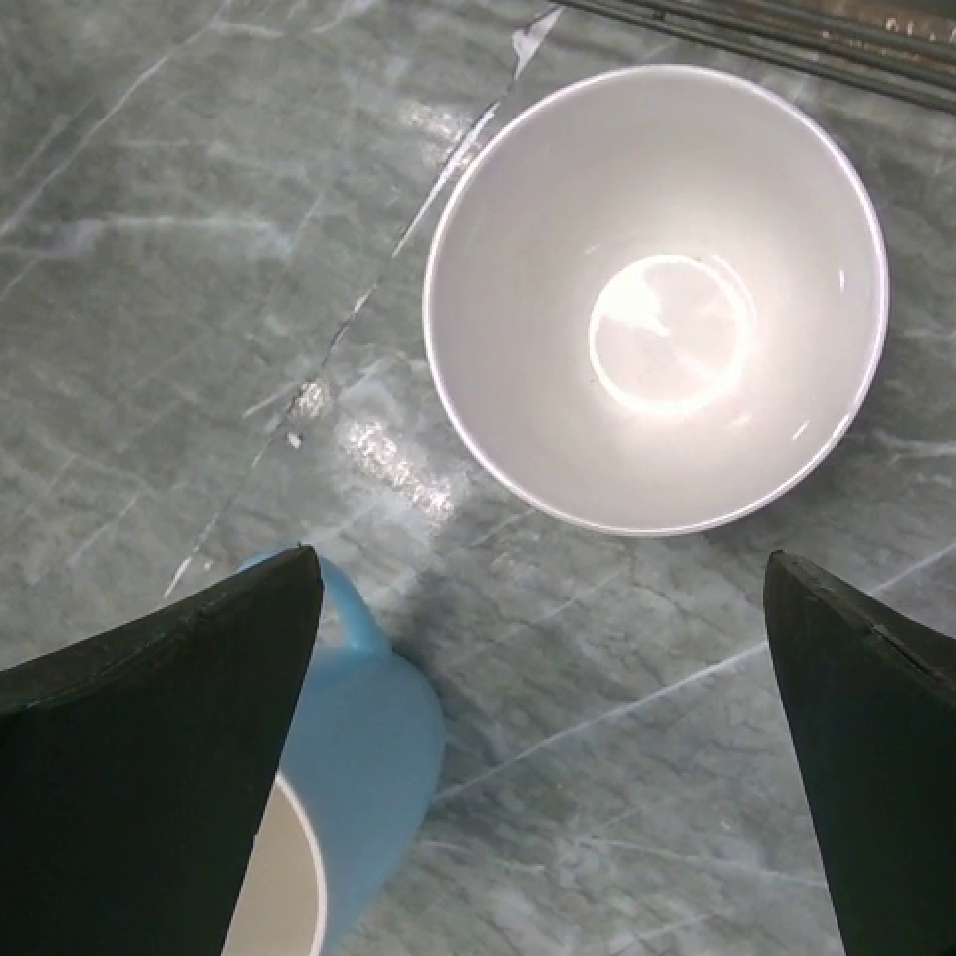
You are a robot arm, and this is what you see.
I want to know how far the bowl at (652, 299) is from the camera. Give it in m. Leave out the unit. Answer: 0.243
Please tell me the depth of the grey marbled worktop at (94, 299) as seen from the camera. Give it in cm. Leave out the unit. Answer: 30.4
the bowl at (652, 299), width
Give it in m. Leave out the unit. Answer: 0.114
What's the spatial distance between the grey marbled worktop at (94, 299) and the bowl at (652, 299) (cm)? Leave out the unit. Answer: 22.0
